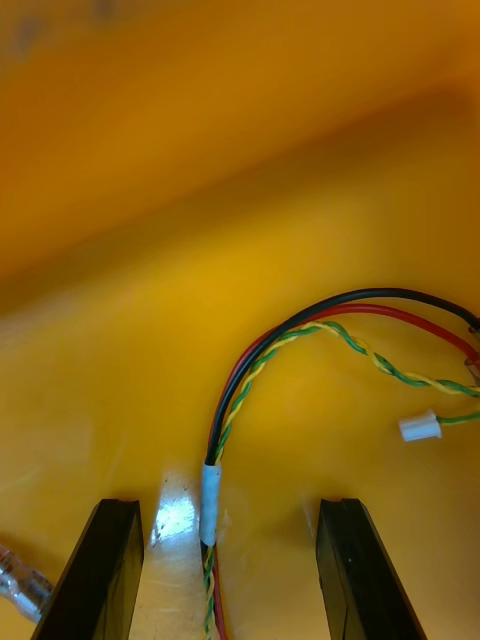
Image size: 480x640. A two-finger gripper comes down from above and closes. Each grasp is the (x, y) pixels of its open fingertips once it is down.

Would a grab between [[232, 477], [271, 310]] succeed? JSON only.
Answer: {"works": false, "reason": "misses"}

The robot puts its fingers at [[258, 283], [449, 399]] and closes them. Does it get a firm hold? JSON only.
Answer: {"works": true}

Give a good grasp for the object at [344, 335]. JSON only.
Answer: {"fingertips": [[324, 388], [393, 296]]}

